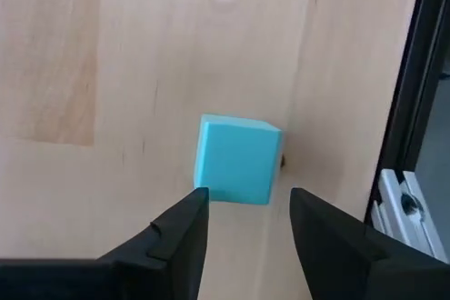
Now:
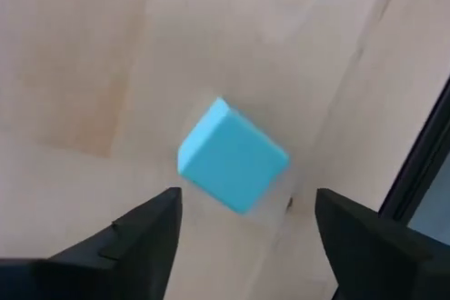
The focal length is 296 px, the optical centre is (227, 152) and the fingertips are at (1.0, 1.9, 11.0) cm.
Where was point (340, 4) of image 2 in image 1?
out of view
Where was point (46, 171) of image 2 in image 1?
[38, 167]
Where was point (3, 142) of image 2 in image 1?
out of view
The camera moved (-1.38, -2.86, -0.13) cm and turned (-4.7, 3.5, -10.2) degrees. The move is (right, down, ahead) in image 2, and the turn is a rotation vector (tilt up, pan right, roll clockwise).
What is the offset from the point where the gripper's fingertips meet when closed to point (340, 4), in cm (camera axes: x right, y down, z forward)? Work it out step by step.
Match in image 1: out of view, so can't triangulate
Depth by eye: about 12.5 cm
Right of the camera = (x - centre x) * depth / focal length = (340 - 227) * 12.5 / 296 = 4.8 cm
Down from the camera = (y - centre y) * depth / focal length = (4 - 152) * 12.5 / 296 = -6.2 cm
From the fingertips = (right, down, depth) - fingertips = (4.8, -6.2, 12.5) - (1.0, 1.9, 11.0) = (3.8, -8.1, 1.5) cm
If I closed now, would that point be between the fingertips? no
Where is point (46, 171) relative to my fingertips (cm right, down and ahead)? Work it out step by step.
Match in image 1: (38, 167)
Lens distortion: small
Without the rotation = (38, 167) rotated by (4.7, -3.5, 10.2) degrees = (13, 106)
Parallax in y = 106 - 171 = -65 px
Pixels from centre = 106 - 152 = -46 px
Depth = (focal length * move down - pixels from centre * move ahead) / parallax = (296 * (-2.86) - (-46) * (-0.13)) / (-65) = (-846.56 - 5.98) / (-65) = -852.54 / (-65) = 13.1 cm
Right of the camera = (x - centre x) * depth / focal length = (46 - 227) * 13.1 / 296 = -8.0 cm
Down from the camera = (y - centre y) * depth / focal length = (171 - 152) * 13.1 / 296 = 0.8 cm
From the fingertips = (right, down, depth) - fingertips = (-8.0, 0.8, 13.1) - (1.0, 1.9, 11.0) = (-9.0, -1.1, 2.1) cm
If I closed now, would that point be between the fingertips? no
